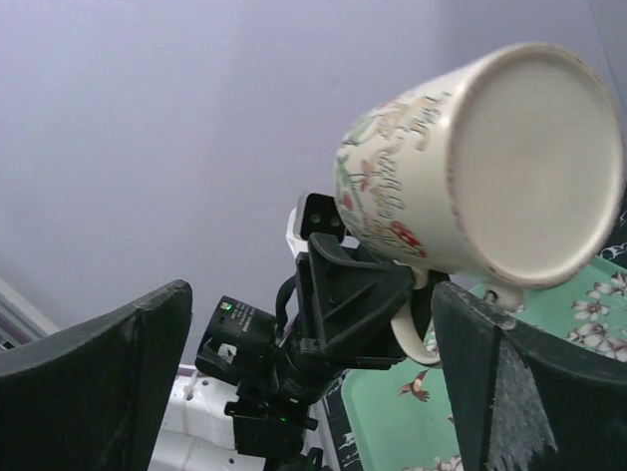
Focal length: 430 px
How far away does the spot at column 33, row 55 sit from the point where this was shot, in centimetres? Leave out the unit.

60.0

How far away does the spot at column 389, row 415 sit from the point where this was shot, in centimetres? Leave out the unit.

63.0

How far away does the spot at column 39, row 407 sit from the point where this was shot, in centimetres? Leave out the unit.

7.4

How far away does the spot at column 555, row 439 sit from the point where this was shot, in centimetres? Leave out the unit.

6.7

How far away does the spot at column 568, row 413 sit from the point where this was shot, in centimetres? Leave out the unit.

6.3

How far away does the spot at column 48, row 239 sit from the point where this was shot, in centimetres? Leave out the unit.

67.5

